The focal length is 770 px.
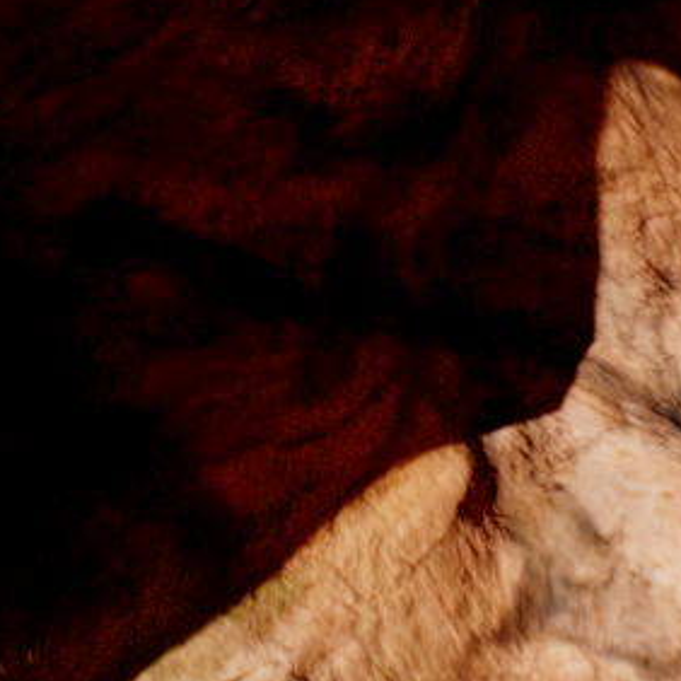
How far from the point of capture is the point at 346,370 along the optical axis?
3523 millimetres

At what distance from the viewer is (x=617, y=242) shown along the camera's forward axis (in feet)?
15.5

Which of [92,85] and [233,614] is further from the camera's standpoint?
[92,85]

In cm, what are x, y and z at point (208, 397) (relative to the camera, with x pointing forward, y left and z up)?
(328, 56, -23)

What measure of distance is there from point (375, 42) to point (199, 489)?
8.54 ft

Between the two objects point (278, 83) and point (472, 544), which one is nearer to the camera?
point (472, 544)

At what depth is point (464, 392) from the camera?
384cm

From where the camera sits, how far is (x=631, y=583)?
3.55m

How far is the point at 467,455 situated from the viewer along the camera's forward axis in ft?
12.1

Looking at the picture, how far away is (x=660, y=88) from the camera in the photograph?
16.5ft

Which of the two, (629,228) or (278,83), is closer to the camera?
(278,83)

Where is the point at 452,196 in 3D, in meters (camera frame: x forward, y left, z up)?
(4.64, -0.67, 0.87)

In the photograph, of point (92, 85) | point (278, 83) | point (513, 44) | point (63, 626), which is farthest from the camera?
point (513, 44)

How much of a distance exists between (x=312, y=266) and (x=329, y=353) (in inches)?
24.6

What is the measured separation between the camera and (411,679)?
3195 mm

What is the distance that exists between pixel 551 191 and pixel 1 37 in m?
3.16

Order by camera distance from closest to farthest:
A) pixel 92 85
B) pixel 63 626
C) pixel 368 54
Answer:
pixel 63 626 < pixel 92 85 < pixel 368 54

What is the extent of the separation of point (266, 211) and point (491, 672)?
7.66ft

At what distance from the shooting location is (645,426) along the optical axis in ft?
13.8

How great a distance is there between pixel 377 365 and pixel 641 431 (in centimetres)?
155

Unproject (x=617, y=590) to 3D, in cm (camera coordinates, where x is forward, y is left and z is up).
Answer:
(354, -121, -109)

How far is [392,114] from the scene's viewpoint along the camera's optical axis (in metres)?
4.34

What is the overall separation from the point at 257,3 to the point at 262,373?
189 cm
